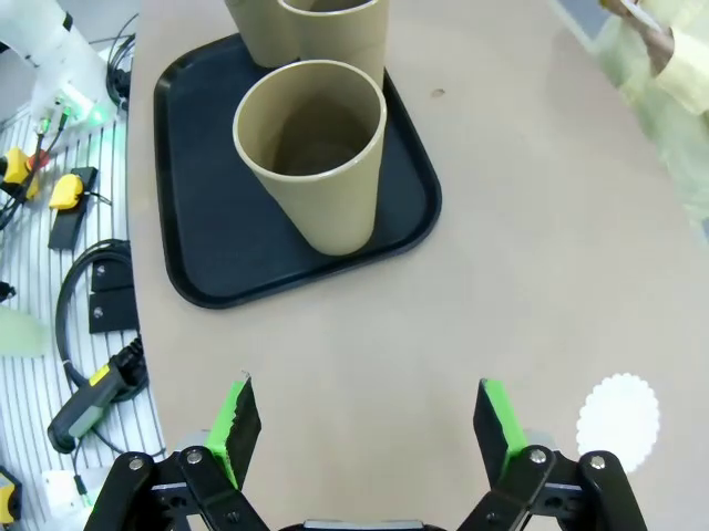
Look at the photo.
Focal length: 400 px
Between point [50, 322] and point [558, 214], which is at greater depth? Answer in JSON. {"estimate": "point [50, 322]"}
Which one is closer to the lens, point [94, 30] or point [404, 336], in this image? Answer in JSON. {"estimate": "point [404, 336]"}
Taking 20 cm as the threshold, is point [422, 315] beyond it from the camera? Answer in JSON. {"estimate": true}
Estimate the distance between the camera and point [557, 398]. (in cm) Answer in JSON. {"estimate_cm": 31.0}
